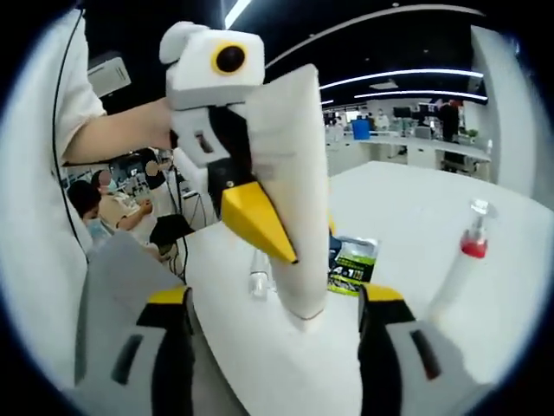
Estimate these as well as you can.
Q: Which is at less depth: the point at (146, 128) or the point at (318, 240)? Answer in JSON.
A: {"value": "point at (318, 240)"}
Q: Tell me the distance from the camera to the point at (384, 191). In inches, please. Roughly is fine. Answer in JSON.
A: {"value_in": 22}
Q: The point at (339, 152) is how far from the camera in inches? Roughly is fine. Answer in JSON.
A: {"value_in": 105}
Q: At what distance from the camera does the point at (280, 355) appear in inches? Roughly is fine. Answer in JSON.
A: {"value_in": 7}
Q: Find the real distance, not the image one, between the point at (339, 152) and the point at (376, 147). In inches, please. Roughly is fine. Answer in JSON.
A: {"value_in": 28}
